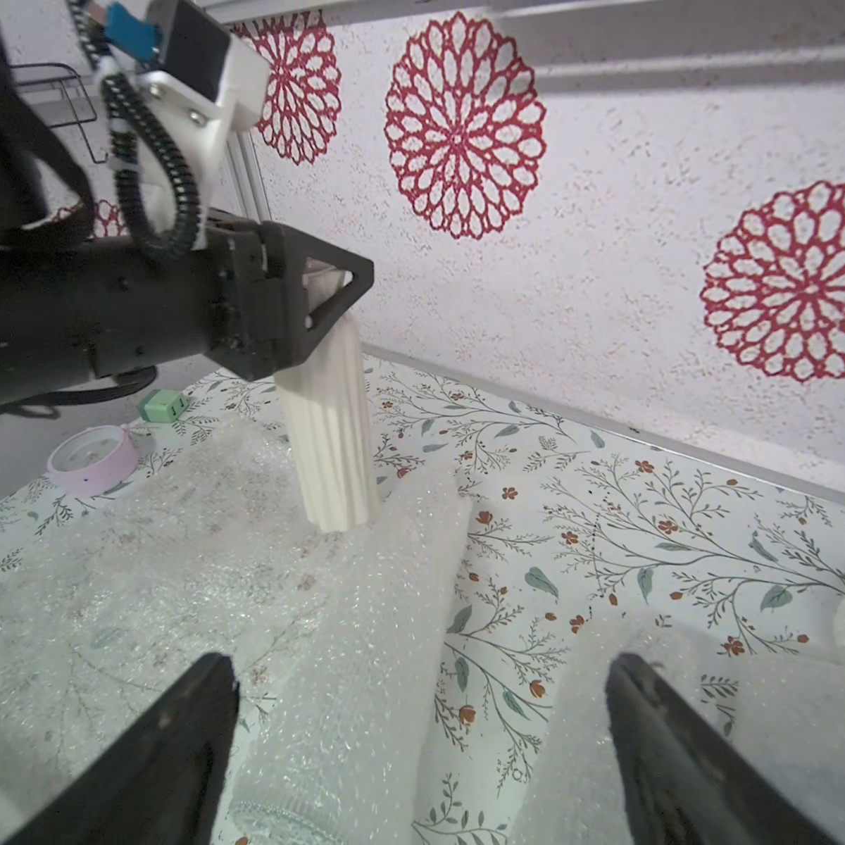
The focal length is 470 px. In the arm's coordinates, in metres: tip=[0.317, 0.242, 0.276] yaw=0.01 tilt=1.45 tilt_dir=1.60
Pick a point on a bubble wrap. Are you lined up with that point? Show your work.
Bubble wrap: pixel (325, 781)
Where the gripper would land if lowered straight down: below the image
Offset right in the image ≈ -0.071 m
Offset up in the image ≈ 0.054 m
Image right, in the arm's axes = (cos(yaw), sin(yaw)) = (cos(0.01), sin(0.01)) = (1.000, 0.010)
Image up, in the arm's axes = (-sin(yaw), cos(yaw)) = (-0.010, 1.000)
Move = offset right × image right + offset up × image up = -0.071 × (1.000, 0.010) + 0.054 × (-0.010, 1.000) = (-0.072, 0.053) m
Goal = tip + move = (0.317, 0.242) + (-0.072, 0.053) = (0.245, 0.295) m
Distance to move = √((-0.072)² + 0.053²) = 0.089 m
Lined up (within 0.02 m)? 0.089 ≥ 0.02, so no
